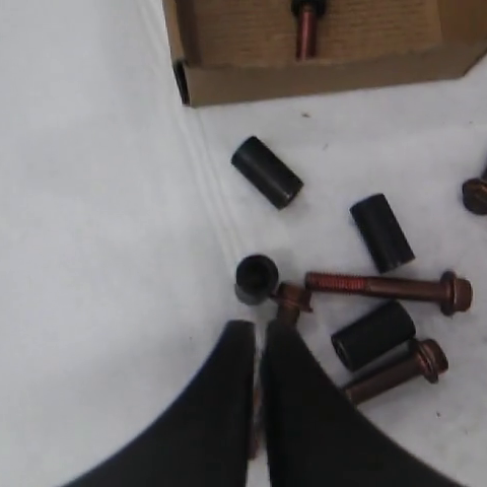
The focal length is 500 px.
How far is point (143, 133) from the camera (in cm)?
25.0
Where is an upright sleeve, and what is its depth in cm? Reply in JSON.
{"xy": [256, 279], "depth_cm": 20.5}
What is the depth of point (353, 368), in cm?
21.6
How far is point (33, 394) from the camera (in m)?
0.219
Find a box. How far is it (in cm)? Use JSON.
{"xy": [335, 77], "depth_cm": 24.4}
